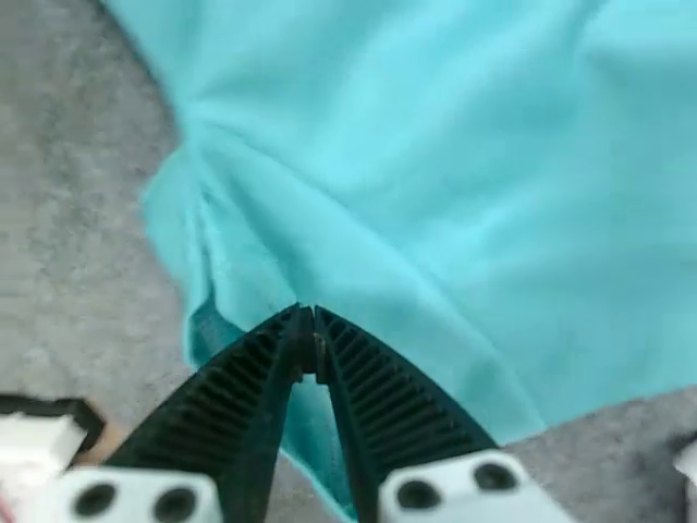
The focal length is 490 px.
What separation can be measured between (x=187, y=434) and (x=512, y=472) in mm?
55

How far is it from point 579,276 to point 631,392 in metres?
0.052

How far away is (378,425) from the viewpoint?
3.58 inches

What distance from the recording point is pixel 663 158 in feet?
0.441

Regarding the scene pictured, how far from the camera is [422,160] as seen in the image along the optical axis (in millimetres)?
130

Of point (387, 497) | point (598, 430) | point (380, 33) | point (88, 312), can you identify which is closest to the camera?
point (387, 497)

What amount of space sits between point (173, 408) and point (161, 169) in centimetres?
6.7

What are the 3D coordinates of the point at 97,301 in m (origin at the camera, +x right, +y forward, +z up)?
(-0.073, 0.147, -0.014)

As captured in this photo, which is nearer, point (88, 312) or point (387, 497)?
point (387, 497)

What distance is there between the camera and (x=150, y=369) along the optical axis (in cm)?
15.8

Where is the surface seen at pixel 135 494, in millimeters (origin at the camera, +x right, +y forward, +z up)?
(-30, 72, -35)

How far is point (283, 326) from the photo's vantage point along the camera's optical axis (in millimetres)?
123

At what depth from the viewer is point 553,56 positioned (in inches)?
4.86

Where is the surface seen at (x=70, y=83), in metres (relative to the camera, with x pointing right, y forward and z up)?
(-0.067, 0.122, 0.042)

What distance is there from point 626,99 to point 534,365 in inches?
3.23

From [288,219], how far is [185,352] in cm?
5.3

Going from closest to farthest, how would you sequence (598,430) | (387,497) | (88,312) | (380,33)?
1. (387,497)
2. (380,33)
3. (88,312)
4. (598,430)

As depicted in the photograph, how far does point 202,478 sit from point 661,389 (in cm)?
15.8

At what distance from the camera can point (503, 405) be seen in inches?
6.31

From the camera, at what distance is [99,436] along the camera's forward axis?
168 millimetres

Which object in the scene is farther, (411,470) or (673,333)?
(673,333)

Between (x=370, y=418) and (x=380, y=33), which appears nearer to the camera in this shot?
(x=370, y=418)

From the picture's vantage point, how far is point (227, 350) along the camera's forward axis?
0.362ft
